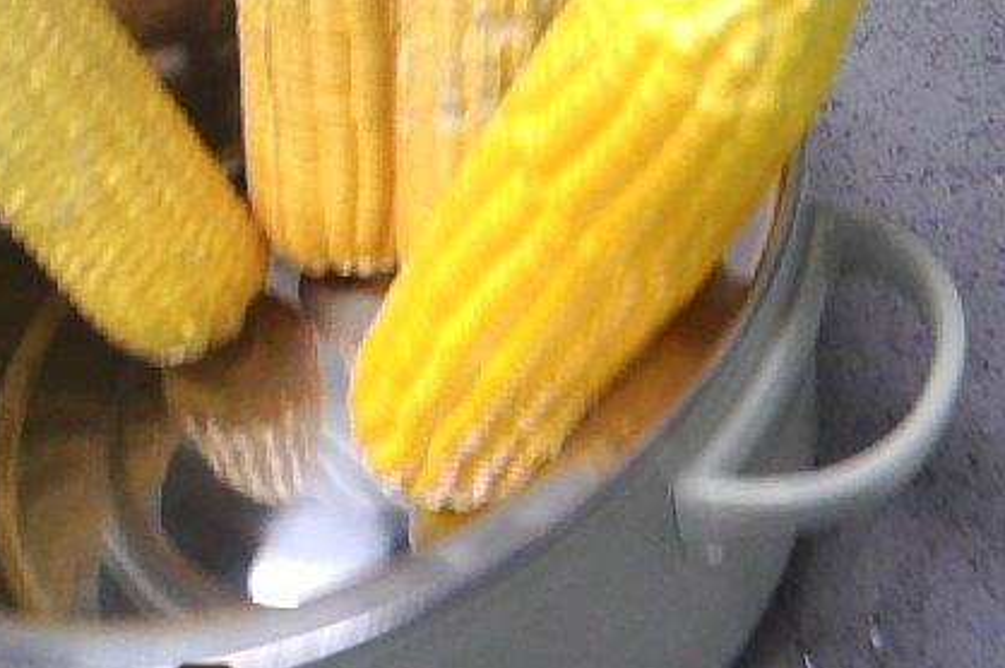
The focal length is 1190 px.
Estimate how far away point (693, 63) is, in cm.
16.6
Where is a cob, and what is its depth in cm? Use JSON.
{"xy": [669, 87], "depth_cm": 16.8}
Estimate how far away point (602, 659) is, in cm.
22.9
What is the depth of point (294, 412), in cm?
32.2
